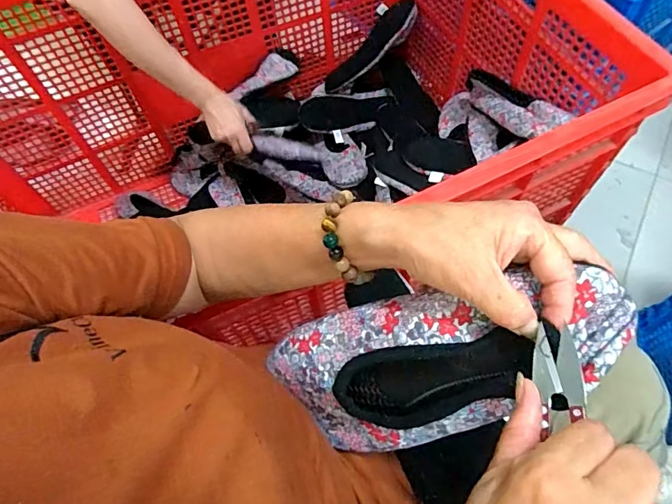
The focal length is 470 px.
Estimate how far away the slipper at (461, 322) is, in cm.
30.9
